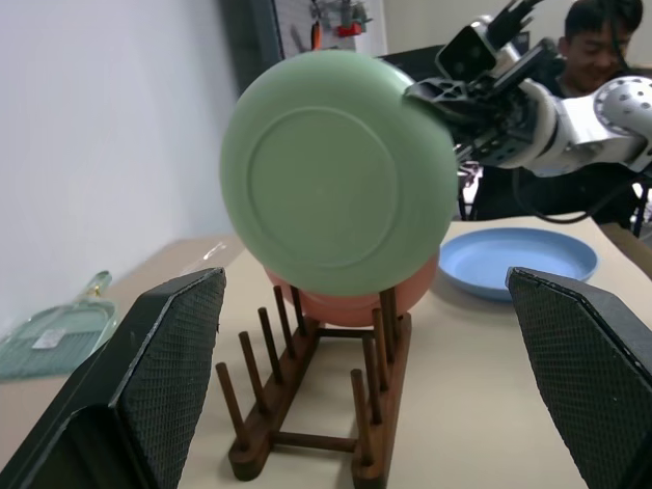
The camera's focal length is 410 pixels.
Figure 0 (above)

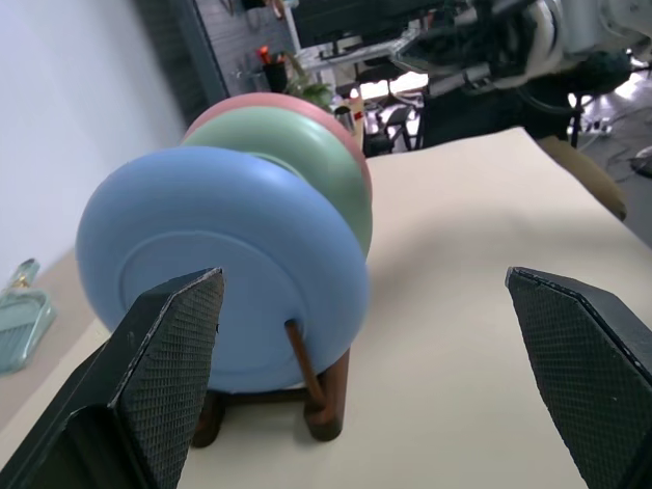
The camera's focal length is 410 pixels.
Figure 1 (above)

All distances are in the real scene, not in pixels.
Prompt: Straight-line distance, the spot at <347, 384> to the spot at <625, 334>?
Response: 25.5 cm.

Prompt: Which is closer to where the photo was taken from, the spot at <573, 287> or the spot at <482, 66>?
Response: The spot at <573, 287>.

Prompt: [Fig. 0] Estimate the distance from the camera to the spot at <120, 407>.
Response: 5.7 cm.

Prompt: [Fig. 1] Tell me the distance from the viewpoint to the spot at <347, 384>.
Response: 30.2 cm.

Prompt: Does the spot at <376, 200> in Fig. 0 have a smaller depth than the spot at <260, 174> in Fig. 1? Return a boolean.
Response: False

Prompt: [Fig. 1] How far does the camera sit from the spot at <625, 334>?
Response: 6.5 cm.

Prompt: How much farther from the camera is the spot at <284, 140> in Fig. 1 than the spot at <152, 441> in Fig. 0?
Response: 20.8 cm.

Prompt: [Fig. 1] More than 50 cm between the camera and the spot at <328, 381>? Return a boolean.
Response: False

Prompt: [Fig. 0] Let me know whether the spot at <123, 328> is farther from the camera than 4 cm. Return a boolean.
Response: True

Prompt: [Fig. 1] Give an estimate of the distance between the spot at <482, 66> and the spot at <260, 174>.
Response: 20.5 cm.

